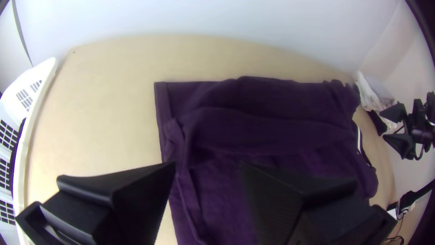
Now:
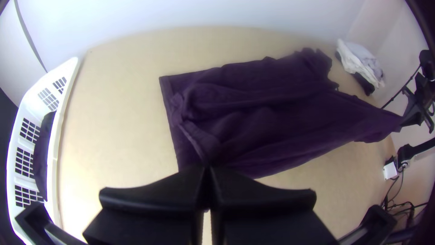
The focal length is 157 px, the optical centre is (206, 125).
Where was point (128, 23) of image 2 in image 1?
[125, 19]
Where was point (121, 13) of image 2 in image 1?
[118, 6]
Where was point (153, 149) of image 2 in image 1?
hidden
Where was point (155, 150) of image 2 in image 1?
hidden
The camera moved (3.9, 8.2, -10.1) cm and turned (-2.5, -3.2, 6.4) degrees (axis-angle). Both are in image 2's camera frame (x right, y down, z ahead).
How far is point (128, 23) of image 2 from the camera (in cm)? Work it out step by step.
Match in image 1: (125, 19)
Lens distortion: too large to triangulate
Depth by eye ≈ 43.9 cm
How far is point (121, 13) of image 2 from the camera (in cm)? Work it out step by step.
Match in image 1: (118, 6)
Lens distortion: too large to triangulate
Depth by eye ≈ 39.4 cm
